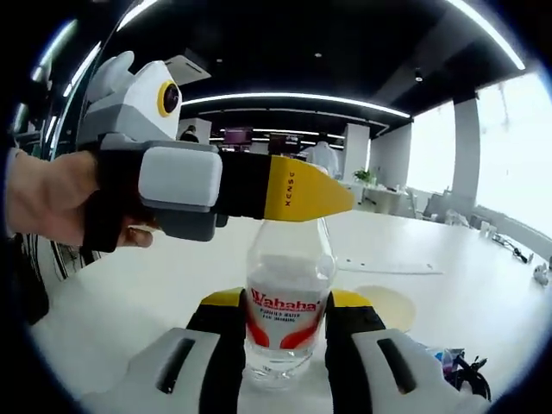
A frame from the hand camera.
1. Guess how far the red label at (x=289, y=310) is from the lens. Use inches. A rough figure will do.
Around 3 in.
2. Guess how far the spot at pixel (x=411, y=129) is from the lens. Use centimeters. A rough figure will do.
Approximately 331 cm.
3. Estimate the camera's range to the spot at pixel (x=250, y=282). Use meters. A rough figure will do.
It's about 0.09 m away.
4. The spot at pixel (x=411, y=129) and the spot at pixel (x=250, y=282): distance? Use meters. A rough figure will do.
My estimate is 4.91 m.
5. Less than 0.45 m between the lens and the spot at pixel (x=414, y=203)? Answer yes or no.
no
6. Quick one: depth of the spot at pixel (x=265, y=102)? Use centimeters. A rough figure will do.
419 cm.
